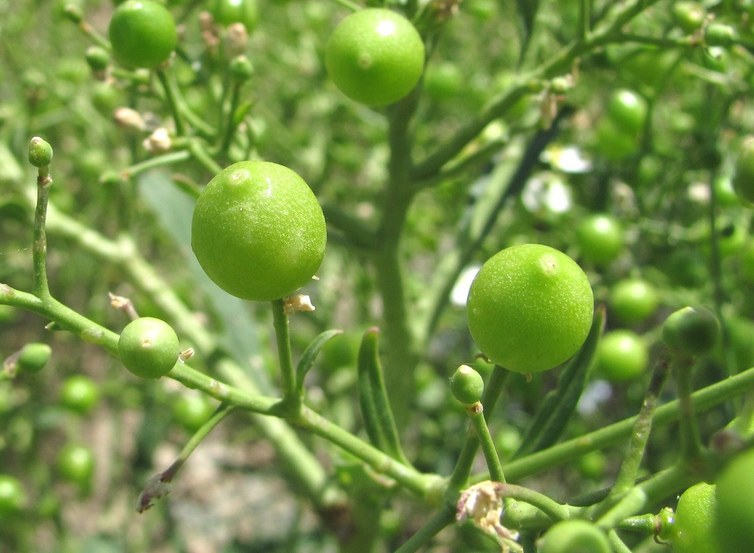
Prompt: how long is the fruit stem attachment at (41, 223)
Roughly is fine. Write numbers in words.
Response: Ten millimetres.

